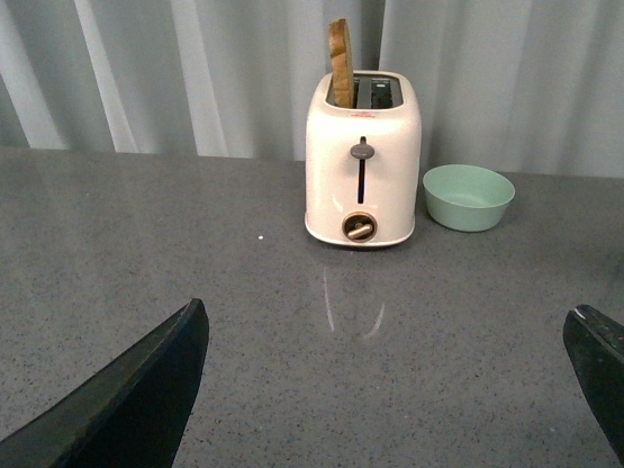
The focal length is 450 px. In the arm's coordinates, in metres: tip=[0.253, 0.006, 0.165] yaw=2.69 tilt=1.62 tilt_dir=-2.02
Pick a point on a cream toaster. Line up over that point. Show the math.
Cream toaster: pixel (361, 149)
Where the gripper would land: below the image
Error right in the image ≈ 0.012 m
Error up in the image ≈ 0.349 m
Image right, in the arm's axes = (cos(yaw), sin(yaw)) = (cos(2.69), sin(2.69)) = (-0.900, 0.436)
Image up, in the arm's axes = (-sin(yaw), cos(yaw)) = (-0.436, -0.900)
Move = error right * image right + error up * image up = 0.012 * (-0.900, 0.436) + 0.349 * (-0.436, -0.900) = (-0.163, -0.309) m
New position = tip + move = (0.253, 0.006) + (-0.163, -0.309) = (0.090, -0.303) m
Distance to move = sqrt((-0.163)^2 + (-0.309)^2) = 0.349 m
Already lined up (within 0.02 m)? 0.349 >= 0.02, so no
